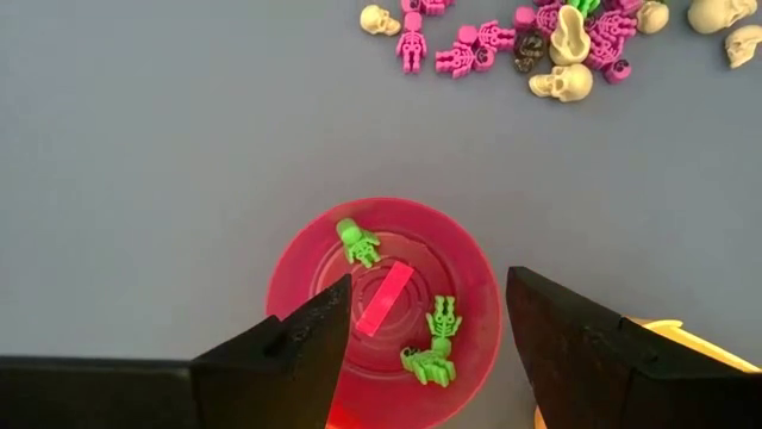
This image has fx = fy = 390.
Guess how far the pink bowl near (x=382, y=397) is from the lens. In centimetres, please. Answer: Estimated at 22 centimetres.
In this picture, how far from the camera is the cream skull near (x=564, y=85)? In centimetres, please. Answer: I'd say 22 centimetres.
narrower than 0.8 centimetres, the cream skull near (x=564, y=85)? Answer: no
